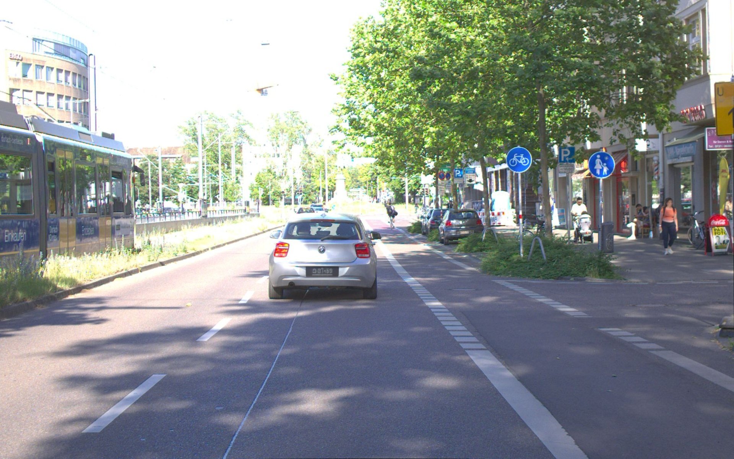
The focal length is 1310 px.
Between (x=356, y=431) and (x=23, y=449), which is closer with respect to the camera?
(x=23, y=449)

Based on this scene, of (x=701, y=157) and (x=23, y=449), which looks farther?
(x=701, y=157)

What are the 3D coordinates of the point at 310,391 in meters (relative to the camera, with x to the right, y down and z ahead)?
(-0.45, 1.36, 10.81)

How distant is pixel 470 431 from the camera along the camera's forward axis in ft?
29.1

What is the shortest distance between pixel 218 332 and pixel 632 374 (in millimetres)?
5736

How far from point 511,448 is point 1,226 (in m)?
17.0

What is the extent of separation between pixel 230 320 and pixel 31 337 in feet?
10.5

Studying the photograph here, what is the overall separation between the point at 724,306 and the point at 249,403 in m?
12.4

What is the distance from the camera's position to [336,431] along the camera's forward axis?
8766 mm

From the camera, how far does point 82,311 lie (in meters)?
19.2

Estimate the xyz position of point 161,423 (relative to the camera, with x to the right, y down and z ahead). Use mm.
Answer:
(-1388, 1348, 8961)

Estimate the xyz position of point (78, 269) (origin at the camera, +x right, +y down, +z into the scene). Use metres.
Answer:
(-5.37, 0.84, 24.57)

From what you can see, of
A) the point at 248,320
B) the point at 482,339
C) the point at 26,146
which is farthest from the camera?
the point at 26,146

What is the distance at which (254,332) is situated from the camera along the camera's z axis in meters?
16.0

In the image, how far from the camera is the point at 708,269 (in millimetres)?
31452

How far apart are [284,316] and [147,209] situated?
66.3 feet

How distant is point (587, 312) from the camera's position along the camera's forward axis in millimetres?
19346

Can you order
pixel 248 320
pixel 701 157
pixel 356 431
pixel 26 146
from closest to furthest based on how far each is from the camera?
pixel 356 431 < pixel 248 320 < pixel 26 146 < pixel 701 157

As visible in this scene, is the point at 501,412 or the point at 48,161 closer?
the point at 501,412

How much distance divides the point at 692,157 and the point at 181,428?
1238 inches

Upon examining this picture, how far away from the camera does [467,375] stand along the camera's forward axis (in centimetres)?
1186

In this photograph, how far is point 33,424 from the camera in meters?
9.01

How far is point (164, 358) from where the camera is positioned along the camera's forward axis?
1302cm
